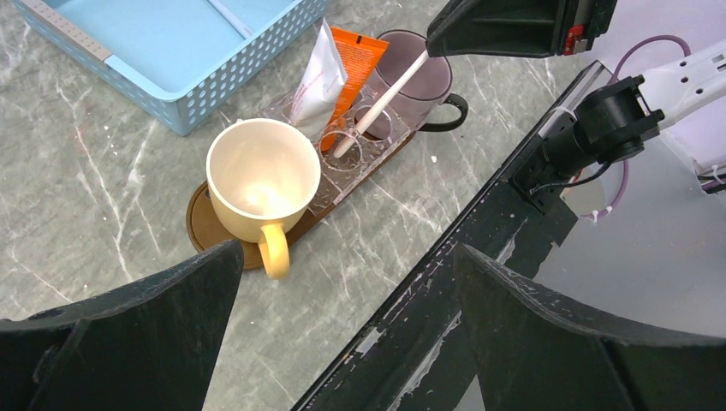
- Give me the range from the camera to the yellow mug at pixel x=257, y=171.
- The depth is 33.4 cm.
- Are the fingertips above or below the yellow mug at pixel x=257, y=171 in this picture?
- In the picture, the fingertips are below the yellow mug at pixel x=257, y=171.
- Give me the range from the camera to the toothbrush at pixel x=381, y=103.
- The depth is 31.1 cm.
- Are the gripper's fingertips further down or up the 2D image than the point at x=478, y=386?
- In the 2D image, the gripper's fingertips appear further up.
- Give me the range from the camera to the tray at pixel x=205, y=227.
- The depth is 33.6 cm.
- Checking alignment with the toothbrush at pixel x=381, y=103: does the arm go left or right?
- Going by the photo, right.
